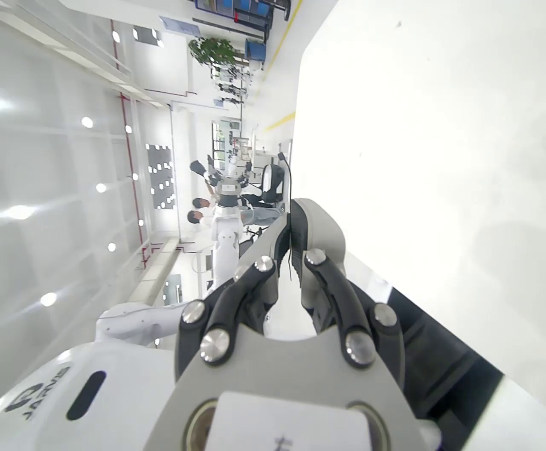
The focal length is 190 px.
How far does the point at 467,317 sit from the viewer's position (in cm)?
21.4

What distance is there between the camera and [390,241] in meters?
0.317

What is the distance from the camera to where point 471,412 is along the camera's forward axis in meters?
0.488

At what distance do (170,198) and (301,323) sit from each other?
6.005 metres

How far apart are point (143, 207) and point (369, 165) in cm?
751.4

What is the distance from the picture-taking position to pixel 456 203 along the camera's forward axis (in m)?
0.227

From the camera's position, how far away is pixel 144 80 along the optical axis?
5.651 metres

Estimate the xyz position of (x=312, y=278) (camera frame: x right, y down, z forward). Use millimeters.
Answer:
(10, 31, 87)

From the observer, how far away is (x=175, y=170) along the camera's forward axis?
628.2cm

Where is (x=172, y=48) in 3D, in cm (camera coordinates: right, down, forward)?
(-340.6, -473.2, 554.9)

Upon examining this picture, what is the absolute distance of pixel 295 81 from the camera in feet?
9.237

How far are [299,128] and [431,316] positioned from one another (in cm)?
69.6

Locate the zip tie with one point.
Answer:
(290, 268)

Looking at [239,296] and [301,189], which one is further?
[301,189]

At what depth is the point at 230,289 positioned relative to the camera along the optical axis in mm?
77

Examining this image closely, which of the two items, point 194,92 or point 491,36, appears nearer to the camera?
point 491,36

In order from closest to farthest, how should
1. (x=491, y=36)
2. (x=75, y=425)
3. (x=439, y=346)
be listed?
(x=491, y=36) → (x=75, y=425) → (x=439, y=346)

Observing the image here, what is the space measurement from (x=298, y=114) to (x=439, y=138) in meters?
0.612
